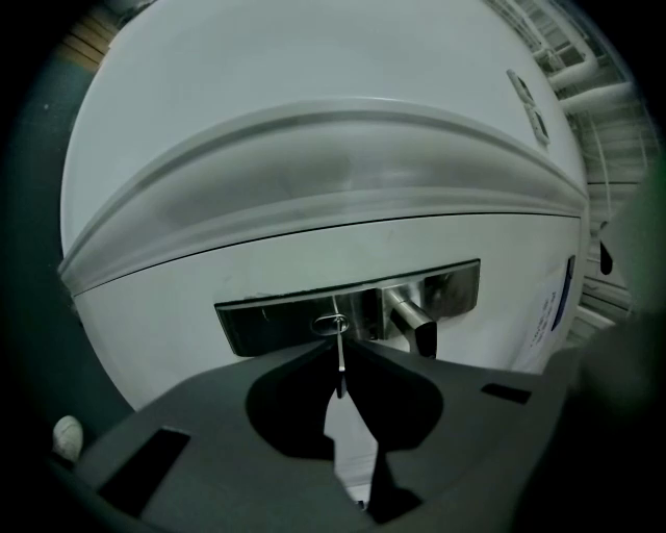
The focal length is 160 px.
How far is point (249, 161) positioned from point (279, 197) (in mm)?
40

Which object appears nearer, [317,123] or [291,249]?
[317,123]

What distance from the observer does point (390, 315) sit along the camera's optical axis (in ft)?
0.521

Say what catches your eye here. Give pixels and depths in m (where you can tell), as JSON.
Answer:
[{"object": "keyhole", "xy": [331, 325], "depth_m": 0.158}, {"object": "key", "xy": [340, 367]}, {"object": "lock plate", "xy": [274, 321], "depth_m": 0.153}]

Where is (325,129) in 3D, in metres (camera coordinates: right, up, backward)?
(-0.008, 0.108, -0.103)

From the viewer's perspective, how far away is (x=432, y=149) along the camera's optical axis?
11.4cm

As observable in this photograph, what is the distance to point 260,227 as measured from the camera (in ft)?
0.454

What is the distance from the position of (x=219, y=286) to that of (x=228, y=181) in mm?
109

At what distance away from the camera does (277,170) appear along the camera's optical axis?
11.4 centimetres

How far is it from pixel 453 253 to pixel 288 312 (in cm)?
19.8

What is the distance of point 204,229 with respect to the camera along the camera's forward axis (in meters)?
0.130

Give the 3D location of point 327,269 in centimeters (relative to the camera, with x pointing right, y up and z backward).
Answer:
(-0.7, -0.4, -15.4)

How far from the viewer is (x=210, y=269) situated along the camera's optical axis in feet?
0.472

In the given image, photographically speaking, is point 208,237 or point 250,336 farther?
point 250,336

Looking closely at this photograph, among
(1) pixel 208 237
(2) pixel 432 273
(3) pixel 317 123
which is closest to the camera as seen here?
(3) pixel 317 123

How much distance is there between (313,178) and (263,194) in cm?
4.6

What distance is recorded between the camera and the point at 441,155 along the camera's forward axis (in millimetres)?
117

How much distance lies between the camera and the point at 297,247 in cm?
14.7
